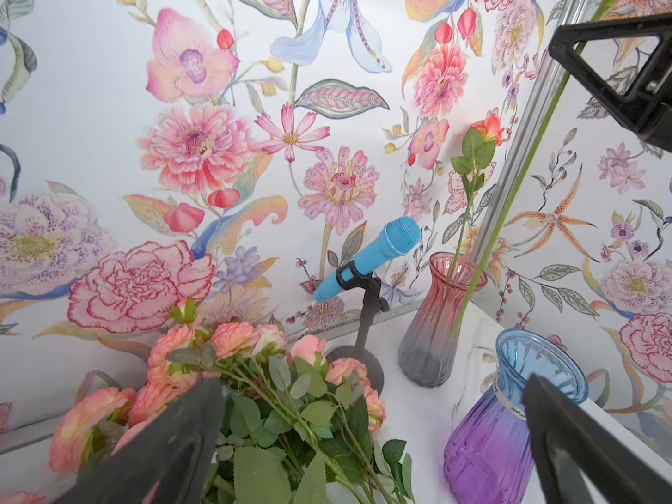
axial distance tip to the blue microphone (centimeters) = 29.9
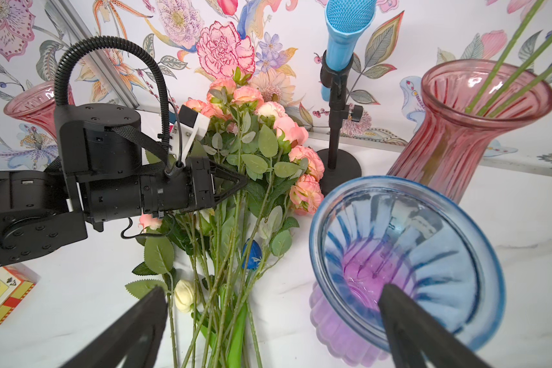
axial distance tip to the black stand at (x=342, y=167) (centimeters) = 32.5
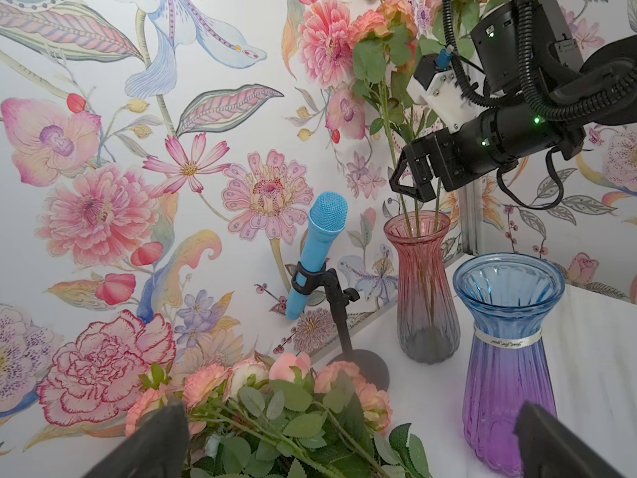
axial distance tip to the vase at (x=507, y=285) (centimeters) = 24.1
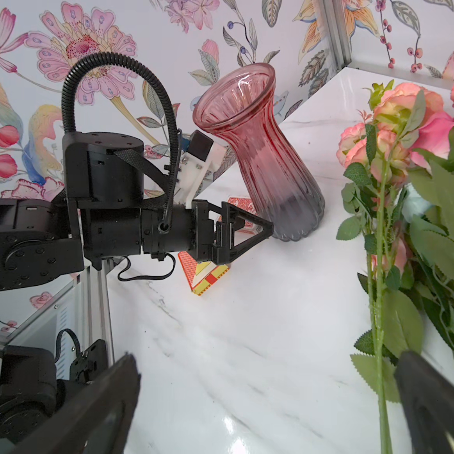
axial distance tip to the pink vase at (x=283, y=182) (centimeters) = 26.2
